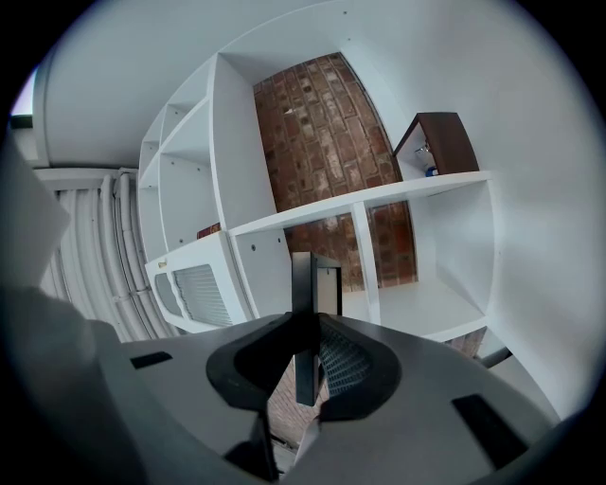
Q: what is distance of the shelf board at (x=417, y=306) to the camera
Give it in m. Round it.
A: About 0.27 m.
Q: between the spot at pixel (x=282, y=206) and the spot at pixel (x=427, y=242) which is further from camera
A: The spot at pixel (x=282, y=206).
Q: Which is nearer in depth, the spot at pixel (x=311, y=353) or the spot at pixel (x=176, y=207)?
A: The spot at pixel (x=311, y=353).
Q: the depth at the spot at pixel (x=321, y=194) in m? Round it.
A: About 0.50 m.
